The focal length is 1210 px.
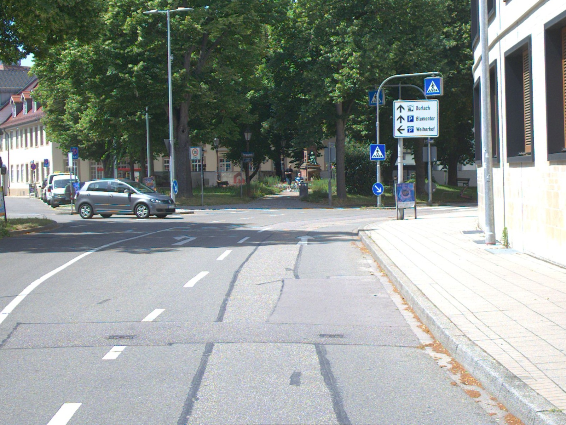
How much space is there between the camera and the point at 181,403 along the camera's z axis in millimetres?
8283

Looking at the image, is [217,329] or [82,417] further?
[217,329]

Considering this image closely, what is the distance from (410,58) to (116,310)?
5119cm

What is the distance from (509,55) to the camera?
2390 cm

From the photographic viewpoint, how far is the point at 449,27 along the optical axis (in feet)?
207

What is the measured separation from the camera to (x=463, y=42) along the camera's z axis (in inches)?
2592

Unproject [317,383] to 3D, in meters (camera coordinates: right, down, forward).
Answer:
(0.26, 1.27, 9.05)

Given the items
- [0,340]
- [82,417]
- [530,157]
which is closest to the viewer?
[82,417]

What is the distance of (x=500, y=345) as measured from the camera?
33.3 feet

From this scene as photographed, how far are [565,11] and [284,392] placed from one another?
1067 centimetres

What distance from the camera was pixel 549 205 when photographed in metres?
19.4

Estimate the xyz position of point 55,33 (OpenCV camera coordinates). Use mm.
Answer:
(-6662, -5202, 35497)

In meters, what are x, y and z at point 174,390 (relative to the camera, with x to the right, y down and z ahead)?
(-0.79, 1.29, 8.85)

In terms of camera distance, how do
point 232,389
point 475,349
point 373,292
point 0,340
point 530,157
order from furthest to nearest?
point 530,157, point 373,292, point 0,340, point 475,349, point 232,389

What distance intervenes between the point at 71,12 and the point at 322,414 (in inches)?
1161

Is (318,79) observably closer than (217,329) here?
No

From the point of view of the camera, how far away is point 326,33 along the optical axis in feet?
208

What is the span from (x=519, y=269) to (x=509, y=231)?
25.4 feet

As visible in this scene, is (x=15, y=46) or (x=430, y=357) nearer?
(x=430, y=357)

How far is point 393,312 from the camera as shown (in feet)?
46.0

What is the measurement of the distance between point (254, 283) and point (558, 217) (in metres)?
4.79

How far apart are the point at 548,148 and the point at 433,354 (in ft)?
31.2

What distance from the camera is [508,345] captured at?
10.1m
